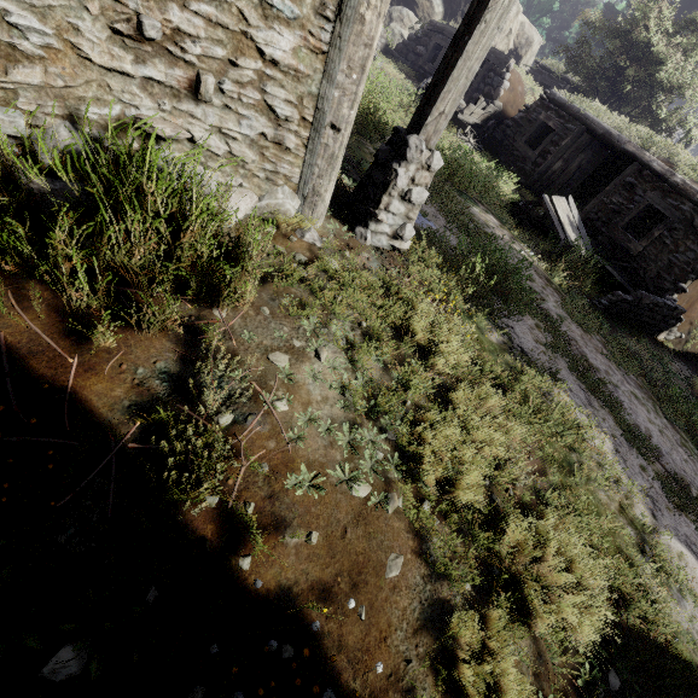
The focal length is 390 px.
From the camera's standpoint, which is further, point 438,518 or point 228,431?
point 438,518

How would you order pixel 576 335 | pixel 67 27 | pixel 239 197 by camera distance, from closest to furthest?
pixel 67 27, pixel 239 197, pixel 576 335

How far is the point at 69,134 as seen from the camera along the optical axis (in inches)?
112

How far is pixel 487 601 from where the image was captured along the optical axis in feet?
8.22

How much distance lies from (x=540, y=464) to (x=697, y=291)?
9500mm

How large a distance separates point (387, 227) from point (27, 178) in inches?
137

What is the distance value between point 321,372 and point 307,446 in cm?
67

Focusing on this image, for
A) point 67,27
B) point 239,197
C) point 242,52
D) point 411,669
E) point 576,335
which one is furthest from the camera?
point 576,335

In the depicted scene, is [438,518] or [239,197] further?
[239,197]

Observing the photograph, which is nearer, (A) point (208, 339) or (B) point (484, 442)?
(A) point (208, 339)

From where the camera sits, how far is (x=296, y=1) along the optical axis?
3.03m

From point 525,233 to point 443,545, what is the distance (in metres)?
8.13

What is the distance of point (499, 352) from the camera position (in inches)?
186

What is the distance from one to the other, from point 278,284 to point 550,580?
124 inches

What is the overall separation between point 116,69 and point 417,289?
3420 millimetres

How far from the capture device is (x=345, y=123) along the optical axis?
3786 millimetres

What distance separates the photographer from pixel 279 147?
3726 mm

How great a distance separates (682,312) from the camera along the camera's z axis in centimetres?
922

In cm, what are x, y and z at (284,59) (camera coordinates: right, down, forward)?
(-53, -238, 325)

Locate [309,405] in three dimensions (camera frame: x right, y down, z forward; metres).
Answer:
(-0.28, 0.42, 2.84)

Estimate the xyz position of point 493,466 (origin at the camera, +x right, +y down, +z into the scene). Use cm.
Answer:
(122, 100, 322)

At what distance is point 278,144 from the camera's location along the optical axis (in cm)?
370

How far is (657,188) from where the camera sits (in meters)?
10.4
